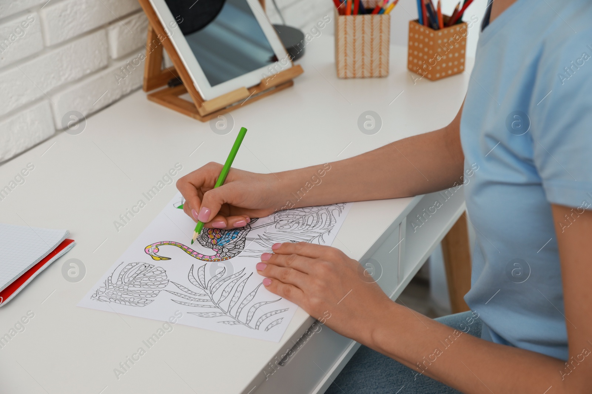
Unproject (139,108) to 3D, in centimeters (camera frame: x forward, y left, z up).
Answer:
(107, 33, 19)

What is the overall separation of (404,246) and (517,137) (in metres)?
0.38

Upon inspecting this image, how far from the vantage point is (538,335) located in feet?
1.87

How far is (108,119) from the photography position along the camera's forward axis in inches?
40.7

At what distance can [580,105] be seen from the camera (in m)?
0.40

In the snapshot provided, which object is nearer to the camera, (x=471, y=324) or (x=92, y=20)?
(x=471, y=324)

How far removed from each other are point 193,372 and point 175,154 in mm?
477

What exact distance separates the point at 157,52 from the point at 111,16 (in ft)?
0.36

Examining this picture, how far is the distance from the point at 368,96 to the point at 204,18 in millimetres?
376

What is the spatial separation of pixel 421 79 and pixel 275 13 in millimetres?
514

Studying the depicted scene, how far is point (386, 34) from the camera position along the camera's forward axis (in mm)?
1105

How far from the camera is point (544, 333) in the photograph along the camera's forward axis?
0.57 metres

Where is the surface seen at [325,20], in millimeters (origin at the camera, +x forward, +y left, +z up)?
(1620, -92, 563)

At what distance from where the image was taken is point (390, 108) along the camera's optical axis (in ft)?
3.33

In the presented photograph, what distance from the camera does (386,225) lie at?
71 centimetres

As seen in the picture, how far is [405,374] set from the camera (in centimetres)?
74

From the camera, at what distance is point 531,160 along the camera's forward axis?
48 cm

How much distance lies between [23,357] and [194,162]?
0.42 metres

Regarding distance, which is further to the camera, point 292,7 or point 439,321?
point 292,7

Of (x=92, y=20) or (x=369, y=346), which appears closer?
(x=369, y=346)

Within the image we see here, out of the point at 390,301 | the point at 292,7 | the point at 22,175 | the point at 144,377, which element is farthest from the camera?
the point at 292,7

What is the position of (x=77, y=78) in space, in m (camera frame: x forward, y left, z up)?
(1.01, 0.43, 0.23)

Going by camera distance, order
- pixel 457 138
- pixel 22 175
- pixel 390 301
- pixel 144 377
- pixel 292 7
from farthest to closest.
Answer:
pixel 292 7 → pixel 22 175 → pixel 457 138 → pixel 390 301 → pixel 144 377
